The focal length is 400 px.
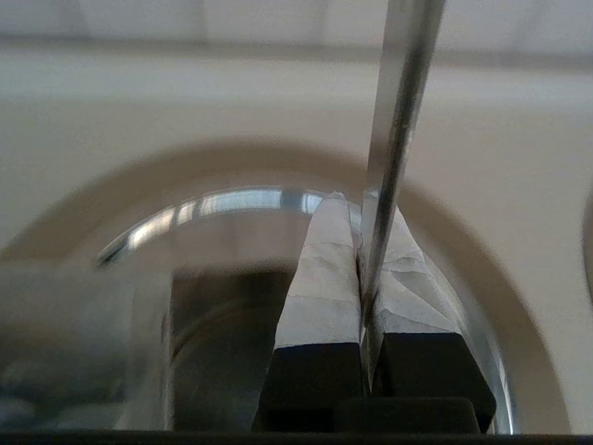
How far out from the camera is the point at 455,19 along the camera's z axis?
29.9 centimetres

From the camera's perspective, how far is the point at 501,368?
0.729 ft

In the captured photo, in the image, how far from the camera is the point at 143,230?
0.828 feet

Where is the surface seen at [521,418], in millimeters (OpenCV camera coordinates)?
(121, 106, 207)

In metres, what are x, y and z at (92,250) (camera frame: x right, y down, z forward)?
(-0.120, 0.017, 0.243)

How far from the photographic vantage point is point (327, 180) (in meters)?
0.276

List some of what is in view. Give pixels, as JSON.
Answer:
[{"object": "thin ladle rod", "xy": [395, 123]}]

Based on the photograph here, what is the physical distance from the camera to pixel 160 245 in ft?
0.825

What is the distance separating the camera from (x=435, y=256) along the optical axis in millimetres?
257

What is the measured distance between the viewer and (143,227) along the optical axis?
253 millimetres

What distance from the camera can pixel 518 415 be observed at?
8.18 inches
